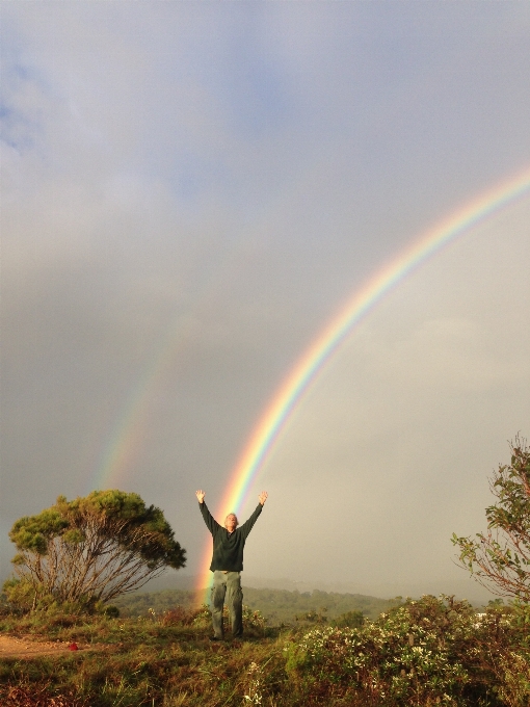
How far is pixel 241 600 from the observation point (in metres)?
10.2

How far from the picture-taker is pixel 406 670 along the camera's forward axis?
23.6ft

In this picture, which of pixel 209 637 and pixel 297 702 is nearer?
pixel 297 702

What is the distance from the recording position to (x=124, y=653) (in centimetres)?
812

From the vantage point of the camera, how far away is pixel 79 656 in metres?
7.63

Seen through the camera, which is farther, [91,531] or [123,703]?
[91,531]

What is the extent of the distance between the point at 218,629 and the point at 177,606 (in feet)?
20.6

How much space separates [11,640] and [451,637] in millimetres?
7157

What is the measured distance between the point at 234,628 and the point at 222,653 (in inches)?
64.9

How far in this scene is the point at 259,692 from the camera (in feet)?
22.8

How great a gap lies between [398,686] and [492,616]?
6.78ft

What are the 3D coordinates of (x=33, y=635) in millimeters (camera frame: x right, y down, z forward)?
(-4160, 5076, 9719)

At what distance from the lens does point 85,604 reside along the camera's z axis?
57.1ft

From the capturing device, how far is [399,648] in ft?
24.7

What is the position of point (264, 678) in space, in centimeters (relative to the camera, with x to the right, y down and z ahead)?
(-1, 439, 730)

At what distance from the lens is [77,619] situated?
464 inches

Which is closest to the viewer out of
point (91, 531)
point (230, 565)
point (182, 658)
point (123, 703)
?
point (123, 703)

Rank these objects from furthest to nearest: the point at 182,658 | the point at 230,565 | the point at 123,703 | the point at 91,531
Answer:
the point at 91,531
the point at 230,565
the point at 182,658
the point at 123,703

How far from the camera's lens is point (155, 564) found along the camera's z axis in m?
21.0

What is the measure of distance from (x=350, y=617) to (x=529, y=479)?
13.7m

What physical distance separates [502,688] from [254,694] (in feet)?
10.4

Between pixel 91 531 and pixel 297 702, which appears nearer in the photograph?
pixel 297 702

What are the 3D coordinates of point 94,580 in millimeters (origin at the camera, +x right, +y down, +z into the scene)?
(-5973, 7934, 18875)
